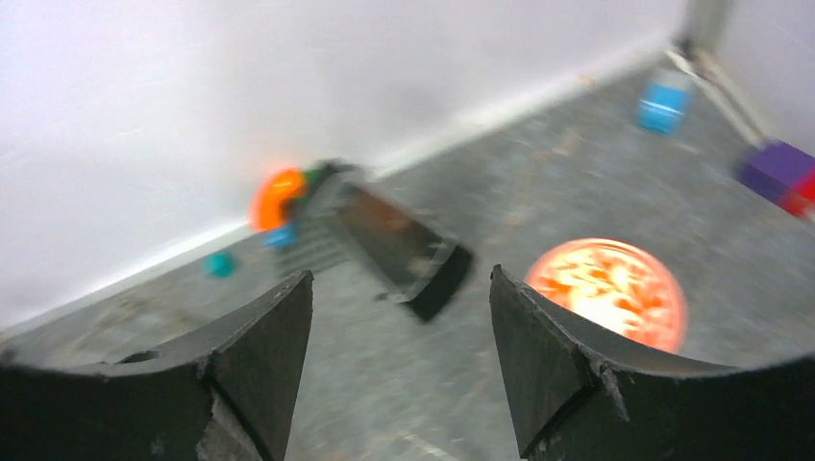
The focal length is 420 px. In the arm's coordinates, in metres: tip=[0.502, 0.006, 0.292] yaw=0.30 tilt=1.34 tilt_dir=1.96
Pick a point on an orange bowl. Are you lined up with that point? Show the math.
Orange bowl: at (595, 274)
Spot straight below the gripper: (514, 368)
Gap right in the picture ≈ 0.082 m
Gap up in the picture ≈ 0.072 m
Picture right, in the arm's axes = (cos(yaw), sin(yaw)) = (cos(0.30), sin(0.30)) = (0.955, 0.296)
Picture up, in the arm's axes = (-sin(yaw), cos(yaw)) = (-0.296, 0.955)
Move = gap right × picture right + gap up × picture up = 0.082 × (0.955, 0.296) + 0.072 × (-0.296, 0.955) = (0.057, 0.093) m
New position = tip + move = (0.502, 0.006) + (0.057, 0.093) = (0.559, 0.099) m
Length of the move = √(0.057² + 0.093²) = 0.109 m
Lined up (within 0.02 m)? 0.109 ≥ 0.02, so no
